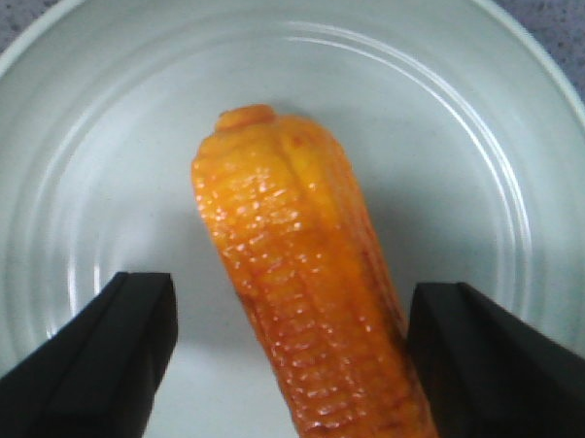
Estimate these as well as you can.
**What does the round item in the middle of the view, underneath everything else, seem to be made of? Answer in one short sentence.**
It looks like smooth glass or plastic.

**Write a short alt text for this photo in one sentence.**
A shiny orange corn cob lies on a pale round dish between two dark gripper fingers.

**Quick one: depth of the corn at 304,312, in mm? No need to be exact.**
117 millimetres

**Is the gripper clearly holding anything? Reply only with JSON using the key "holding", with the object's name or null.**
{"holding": null}

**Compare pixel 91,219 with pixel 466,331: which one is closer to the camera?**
pixel 466,331

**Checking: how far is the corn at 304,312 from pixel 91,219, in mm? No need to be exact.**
75 millimetres

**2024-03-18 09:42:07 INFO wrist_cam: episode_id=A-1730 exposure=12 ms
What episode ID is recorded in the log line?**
A-1730

